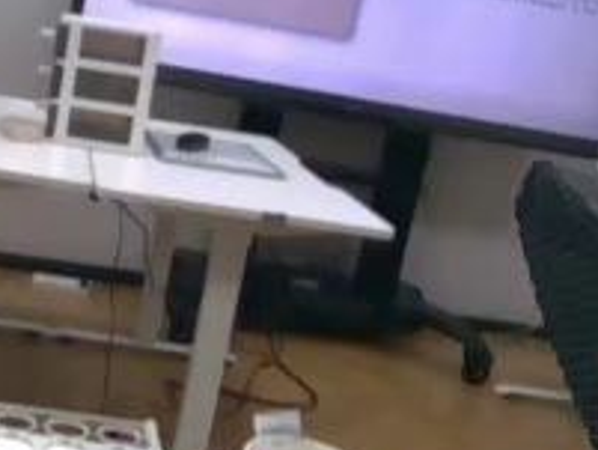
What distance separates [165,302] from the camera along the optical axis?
3031 mm

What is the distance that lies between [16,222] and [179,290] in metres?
0.812

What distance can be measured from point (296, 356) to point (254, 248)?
0.448 meters

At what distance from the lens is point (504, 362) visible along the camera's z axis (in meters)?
3.711

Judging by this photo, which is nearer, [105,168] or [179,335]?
[105,168]

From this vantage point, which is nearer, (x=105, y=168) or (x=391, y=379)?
(x=105, y=168)

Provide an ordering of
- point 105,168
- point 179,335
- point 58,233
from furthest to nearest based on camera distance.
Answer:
point 58,233
point 179,335
point 105,168

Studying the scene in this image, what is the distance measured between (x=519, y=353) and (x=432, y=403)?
85.0cm

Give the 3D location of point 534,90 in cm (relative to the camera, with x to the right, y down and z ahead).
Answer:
(74.4, -44.2, 345.1)

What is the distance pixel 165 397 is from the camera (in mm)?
2695

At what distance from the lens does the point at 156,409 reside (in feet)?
8.580

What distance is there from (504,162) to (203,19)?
137.2cm

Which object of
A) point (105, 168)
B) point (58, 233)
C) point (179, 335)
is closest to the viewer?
point (105, 168)

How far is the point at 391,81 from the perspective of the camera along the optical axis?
131.51 inches

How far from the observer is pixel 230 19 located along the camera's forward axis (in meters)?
3.160

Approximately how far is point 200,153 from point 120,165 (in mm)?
383

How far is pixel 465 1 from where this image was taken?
3319mm

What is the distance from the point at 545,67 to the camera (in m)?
3.436

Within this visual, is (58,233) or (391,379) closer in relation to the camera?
(391,379)

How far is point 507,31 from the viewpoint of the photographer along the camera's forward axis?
3377mm

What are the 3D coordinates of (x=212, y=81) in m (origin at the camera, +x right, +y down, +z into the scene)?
(-0.291, -0.468, 3.192)

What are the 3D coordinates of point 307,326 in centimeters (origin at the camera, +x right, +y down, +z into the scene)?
(1.4, 36.0, 353.9)

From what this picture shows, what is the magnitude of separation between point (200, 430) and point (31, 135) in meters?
0.767
